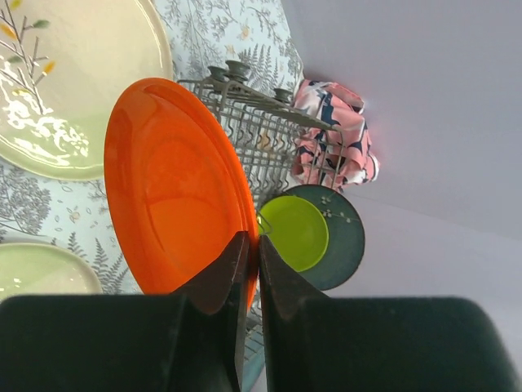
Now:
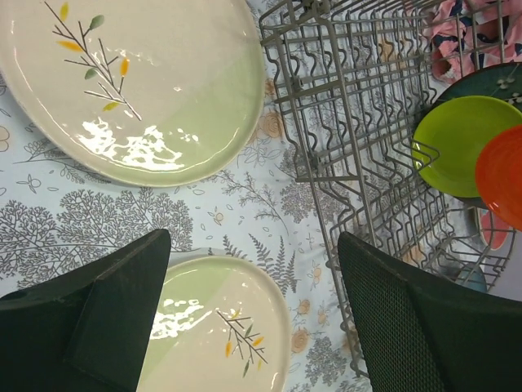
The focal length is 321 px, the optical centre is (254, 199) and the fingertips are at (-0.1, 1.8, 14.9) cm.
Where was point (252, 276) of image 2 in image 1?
[82, 275]
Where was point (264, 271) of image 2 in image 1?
[95, 274]
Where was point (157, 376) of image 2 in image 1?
out of view
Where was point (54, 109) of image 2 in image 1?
out of view
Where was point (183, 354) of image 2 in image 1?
out of view
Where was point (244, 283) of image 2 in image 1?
[72, 278]
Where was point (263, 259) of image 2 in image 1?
[98, 263]
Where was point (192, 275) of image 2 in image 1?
[25, 256]
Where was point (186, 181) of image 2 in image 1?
[59, 177]
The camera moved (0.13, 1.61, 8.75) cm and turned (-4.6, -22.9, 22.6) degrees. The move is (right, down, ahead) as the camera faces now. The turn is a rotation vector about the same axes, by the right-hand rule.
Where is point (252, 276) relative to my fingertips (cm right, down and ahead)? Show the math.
In image 1: (82, 275)
Lens distortion: small
Without the rotation = (82, 275) rotated by (4.6, 22.9, -22.6) degrees = (254, 272)
Shift in y = 272 - 276 = -4 px, too small to triangulate
Depth ≈ 31.8 cm
Right of the camera = (x - centre x) × depth / focal length = (252 - 254) × 31.8 / 321 = -0.2 cm
Down from the camera = (y - centre y) × depth / focal length = (276 - 199) × 31.8 / 321 = 7.6 cm
Offset = (right, down, depth) - fingertips = (-0.2, 7.6, 31.8) - (-0.1, 1.8, 14.9) = (-0.1, 5.8, 16.9) cm
Between the fingers? no
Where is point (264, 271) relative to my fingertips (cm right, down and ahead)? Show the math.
In image 1: (95, 274)
Lens distortion: small
Without the rotation = (95, 274) rotated by (4.6, 22.9, -22.6) degrees = (264, 268)
Shift in y = 268 - 271 = -3 px, too small to triangulate
Depth ≈ 33.8 cm
Right of the camera = (x - centre x) × depth / focal length = (264 - 254) × 33.8 / 321 = 1.1 cm
Down from the camera = (y - centre y) × depth / focal length = (271 - 199) × 33.8 / 321 = 7.6 cm
Offset = (right, down, depth) - fingertips = (1.1, 7.6, 33.8) - (-0.1, 1.8, 14.9) = (1.2, 5.8, 18.9) cm
Between the fingers? no
